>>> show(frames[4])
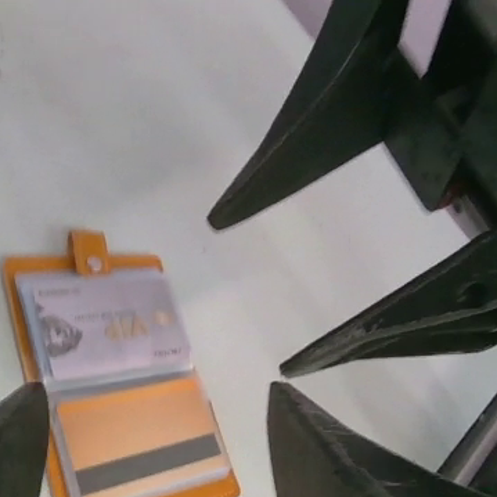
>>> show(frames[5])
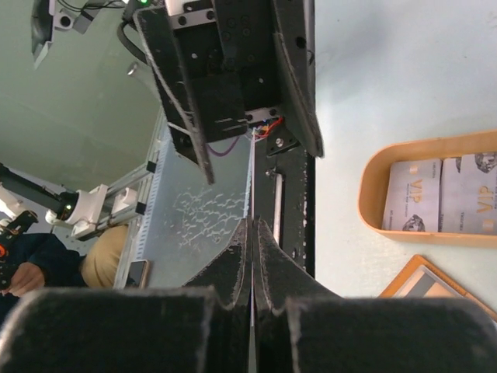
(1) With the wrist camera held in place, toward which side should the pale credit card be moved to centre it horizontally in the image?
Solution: left
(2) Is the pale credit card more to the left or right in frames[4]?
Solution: left
